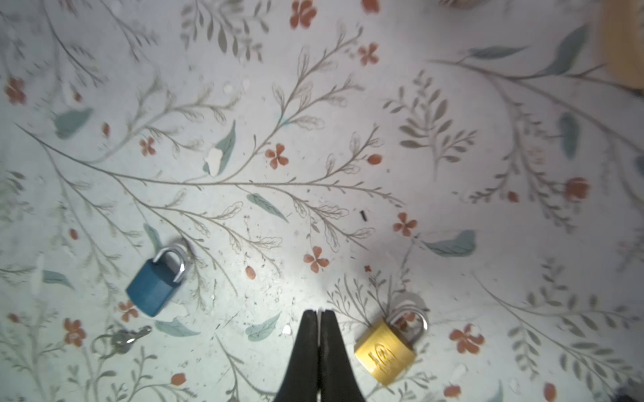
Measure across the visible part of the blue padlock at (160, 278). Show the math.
True span: about 2.4 cm
Edges: (143, 265), (176, 290)
Apparent span = sqrt((176 - 143)^2 + (290 - 265)^2) = 41 px
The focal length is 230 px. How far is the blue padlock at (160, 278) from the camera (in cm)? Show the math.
Distance from the camera = focal length * true span / apparent span = 230 * 2.4 / 41 = 13.5 cm
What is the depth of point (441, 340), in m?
0.127
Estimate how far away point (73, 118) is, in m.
0.153
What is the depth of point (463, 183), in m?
0.124
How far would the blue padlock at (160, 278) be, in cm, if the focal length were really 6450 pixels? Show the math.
Distance from the camera = focal length * true span / apparent span = 6450 * 2.4 / 41 = 377.6 cm
